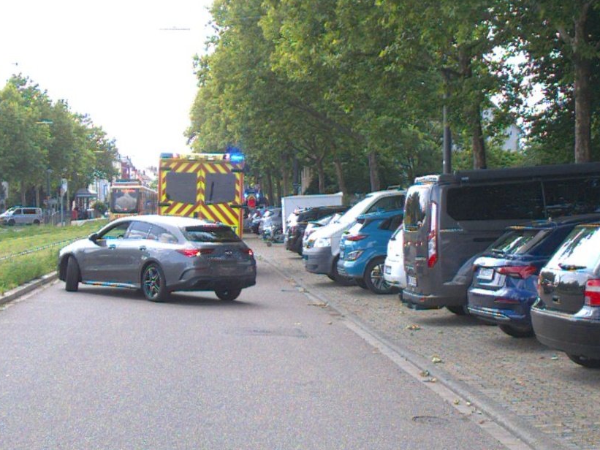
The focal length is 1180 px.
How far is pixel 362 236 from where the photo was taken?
74.7 feet

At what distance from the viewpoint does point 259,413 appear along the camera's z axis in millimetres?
9268

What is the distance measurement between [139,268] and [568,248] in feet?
35.6

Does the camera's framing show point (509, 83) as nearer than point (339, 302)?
No

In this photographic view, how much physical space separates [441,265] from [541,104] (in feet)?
78.3

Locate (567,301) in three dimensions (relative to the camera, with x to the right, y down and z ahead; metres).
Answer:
(2.41, 0.66, 10.75)

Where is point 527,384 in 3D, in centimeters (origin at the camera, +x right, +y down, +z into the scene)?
(203, 136, 1066)

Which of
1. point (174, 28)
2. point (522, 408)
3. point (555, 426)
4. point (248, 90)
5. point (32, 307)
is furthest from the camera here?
point (248, 90)

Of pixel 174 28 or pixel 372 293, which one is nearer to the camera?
pixel 372 293

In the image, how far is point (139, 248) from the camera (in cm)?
2073

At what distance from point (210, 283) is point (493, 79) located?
16918 mm

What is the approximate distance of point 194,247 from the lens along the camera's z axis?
2000 centimetres

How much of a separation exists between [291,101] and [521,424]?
5390cm

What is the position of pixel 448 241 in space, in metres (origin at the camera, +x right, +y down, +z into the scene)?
(2.04, 0.21, 16.34)

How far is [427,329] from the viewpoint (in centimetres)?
1584

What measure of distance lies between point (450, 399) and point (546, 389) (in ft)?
2.90

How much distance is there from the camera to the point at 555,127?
36.6 metres

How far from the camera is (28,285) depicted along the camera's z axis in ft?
72.2

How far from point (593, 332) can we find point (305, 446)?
366cm

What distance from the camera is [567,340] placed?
35.4 ft

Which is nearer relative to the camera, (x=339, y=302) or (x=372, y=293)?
(x=339, y=302)

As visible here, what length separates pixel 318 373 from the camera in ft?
38.1

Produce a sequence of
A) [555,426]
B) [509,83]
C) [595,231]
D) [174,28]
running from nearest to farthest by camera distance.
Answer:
1. [555,426]
2. [595,231]
3. [509,83]
4. [174,28]
